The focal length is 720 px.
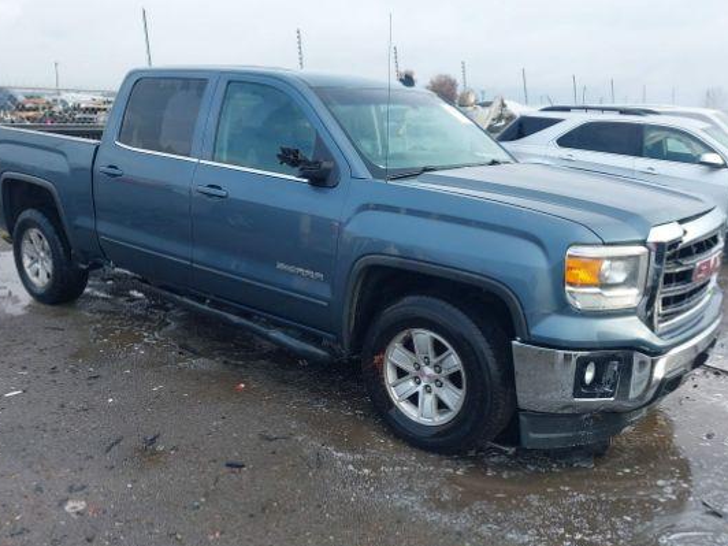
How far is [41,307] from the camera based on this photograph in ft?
20.1

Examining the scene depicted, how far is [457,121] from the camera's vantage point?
4927 mm

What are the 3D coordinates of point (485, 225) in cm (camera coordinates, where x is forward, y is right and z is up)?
(332, 55, 22)

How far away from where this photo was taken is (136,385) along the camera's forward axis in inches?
178

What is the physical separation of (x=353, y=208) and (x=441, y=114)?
1.44 m

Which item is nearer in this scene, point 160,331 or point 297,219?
point 297,219

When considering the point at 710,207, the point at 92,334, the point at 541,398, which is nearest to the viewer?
the point at 541,398

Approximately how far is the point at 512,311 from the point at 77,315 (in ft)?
13.3

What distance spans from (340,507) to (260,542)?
42 centimetres

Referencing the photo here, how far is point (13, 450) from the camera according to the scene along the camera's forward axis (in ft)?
12.0

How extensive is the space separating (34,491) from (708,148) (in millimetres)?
7846

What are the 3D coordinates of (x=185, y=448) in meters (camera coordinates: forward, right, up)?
(3.73, -0.93, -0.91)

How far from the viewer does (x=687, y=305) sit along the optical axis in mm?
3679

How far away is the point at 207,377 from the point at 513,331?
7.08 ft

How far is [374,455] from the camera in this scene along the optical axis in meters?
3.70

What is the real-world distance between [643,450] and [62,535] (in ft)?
9.44

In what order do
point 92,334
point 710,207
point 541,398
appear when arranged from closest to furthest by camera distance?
point 541,398, point 710,207, point 92,334

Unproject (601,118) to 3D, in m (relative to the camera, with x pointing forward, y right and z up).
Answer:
(9.01, 2.94, 1.91)

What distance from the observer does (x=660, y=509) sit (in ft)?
10.8

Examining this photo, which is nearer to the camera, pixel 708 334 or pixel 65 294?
pixel 708 334

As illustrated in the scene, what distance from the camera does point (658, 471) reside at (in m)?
3.63

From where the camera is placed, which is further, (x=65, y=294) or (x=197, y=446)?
(x=65, y=294)

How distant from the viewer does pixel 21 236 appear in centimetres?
612
